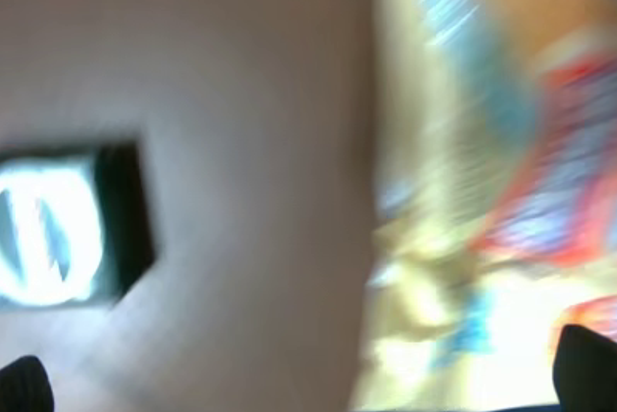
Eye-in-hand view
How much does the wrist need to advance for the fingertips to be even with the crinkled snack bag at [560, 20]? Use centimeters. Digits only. 14.1
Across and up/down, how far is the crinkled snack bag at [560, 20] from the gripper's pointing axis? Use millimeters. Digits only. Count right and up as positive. (111, 53)
